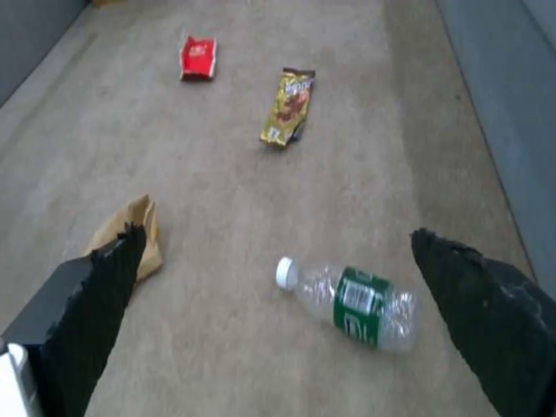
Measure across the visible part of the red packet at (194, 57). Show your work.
Physical size ~ 9.0 cm
Edges: (180, 57), (215, 57)
Size in the image = 215 - 180 = 35 px
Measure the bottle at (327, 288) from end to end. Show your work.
Physical size ~ 17.8 cm
Edges: (278, 265), (415, 330)
Size in the image = sqrt((415 - 278)**2 + (330 - 265)**2) = 152 px
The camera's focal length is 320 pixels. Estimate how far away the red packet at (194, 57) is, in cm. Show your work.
Depth = focal length * physical size / size in the image = 320 * 9.0 / 35 = 82.3 cm
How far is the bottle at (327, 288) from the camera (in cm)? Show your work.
Depth = focal length * physical size / size in the image = 320 * 17.8 / 152 = 37.5 cm
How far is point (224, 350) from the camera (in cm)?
43.0
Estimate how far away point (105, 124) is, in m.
0.797
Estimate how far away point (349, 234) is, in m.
0.488
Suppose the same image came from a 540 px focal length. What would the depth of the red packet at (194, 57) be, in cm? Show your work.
Depth = focal length * physical size / size in the image = 540 * 9.0 / 35 = 138.9 cm
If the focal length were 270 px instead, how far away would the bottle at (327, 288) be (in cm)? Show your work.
Depth = focal length * physical size / size in the image = 270 * 17.8 / 152 = 31.6 cm
